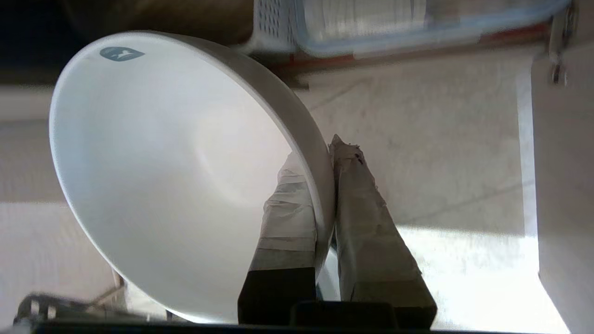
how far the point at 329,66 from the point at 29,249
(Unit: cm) Around 108.5 cm.
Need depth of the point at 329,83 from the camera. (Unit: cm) Around 71.6 cm.
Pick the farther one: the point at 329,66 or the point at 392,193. The point at 392,193.
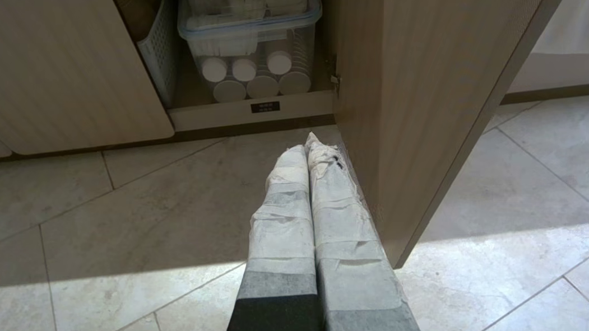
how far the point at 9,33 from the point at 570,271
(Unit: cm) Around 116.3 cm.
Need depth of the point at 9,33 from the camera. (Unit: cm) Around 63.1 cm.
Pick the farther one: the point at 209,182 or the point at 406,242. The point at 209,182.
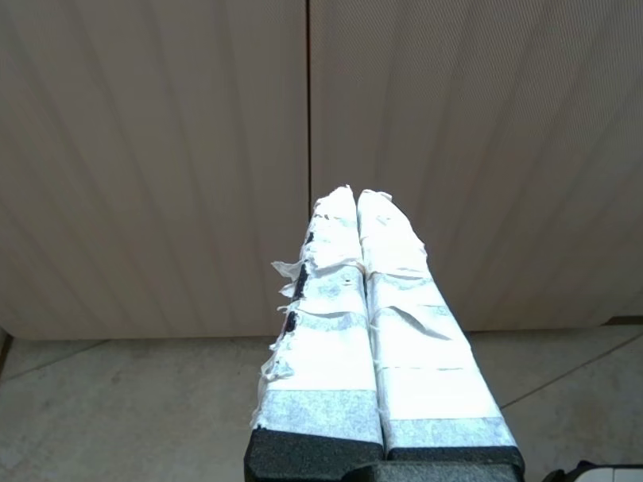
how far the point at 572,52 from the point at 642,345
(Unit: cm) Around 62.8 cm.
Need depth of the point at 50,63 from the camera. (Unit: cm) Around 34.6 cm.
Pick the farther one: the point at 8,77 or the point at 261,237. The point at 261,237.
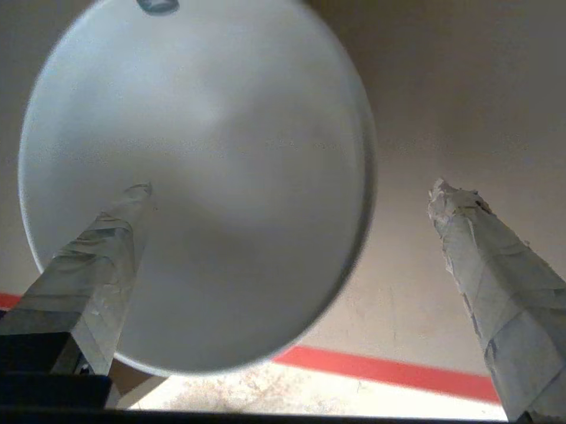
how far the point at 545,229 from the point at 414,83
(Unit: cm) Around 7.2 cm.
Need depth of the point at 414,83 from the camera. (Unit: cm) Around 15.0 cm.
